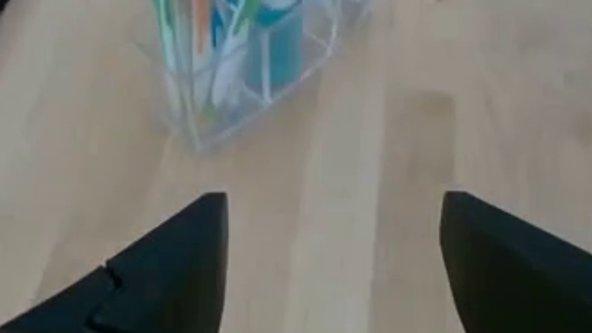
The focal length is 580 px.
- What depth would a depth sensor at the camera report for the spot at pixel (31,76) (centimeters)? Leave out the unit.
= 40.5
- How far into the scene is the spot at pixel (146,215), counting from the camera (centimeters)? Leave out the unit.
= 35.7
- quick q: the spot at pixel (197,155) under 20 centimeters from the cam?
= No.
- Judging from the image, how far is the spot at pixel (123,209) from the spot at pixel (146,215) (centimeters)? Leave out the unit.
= 1.5
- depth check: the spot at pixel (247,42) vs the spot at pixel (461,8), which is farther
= spot at pixel (461,8)
